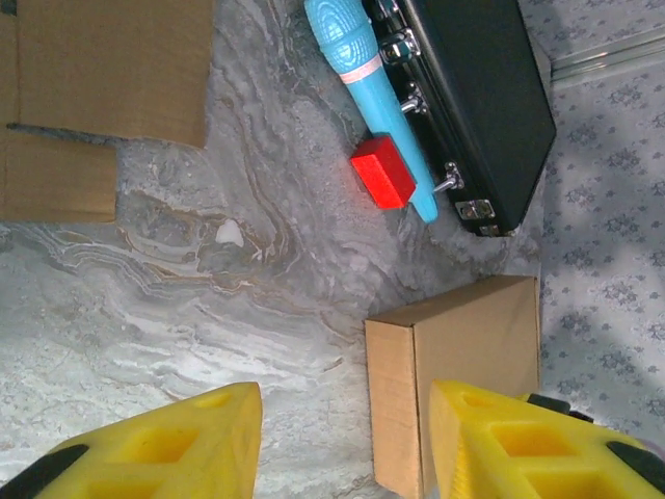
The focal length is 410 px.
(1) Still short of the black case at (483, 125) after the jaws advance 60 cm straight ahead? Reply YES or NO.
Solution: NO
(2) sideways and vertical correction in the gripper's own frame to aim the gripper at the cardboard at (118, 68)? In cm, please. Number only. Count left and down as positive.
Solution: (12.3, -6.6)
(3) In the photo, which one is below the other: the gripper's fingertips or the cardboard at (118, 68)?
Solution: the gripper's fingertips
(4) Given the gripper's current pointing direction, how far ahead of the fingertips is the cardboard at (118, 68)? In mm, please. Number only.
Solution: 173
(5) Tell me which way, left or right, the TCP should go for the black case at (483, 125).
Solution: right
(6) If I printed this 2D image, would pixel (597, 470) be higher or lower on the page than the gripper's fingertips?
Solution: lower
